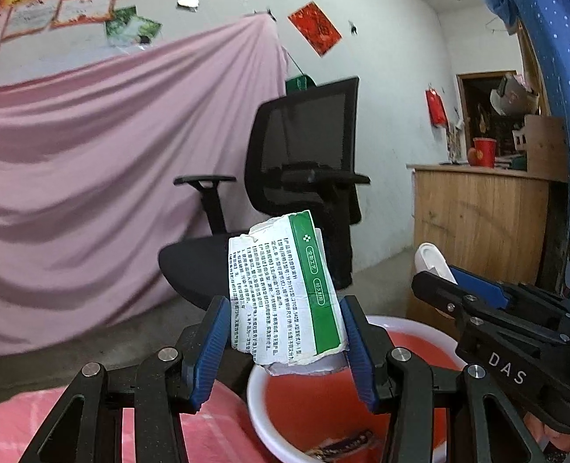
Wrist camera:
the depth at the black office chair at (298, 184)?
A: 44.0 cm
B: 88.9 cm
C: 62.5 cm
A
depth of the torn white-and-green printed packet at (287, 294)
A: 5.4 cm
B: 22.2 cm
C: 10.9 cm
C
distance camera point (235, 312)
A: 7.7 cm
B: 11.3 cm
B
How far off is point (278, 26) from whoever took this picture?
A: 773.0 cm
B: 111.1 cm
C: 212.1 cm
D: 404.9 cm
B
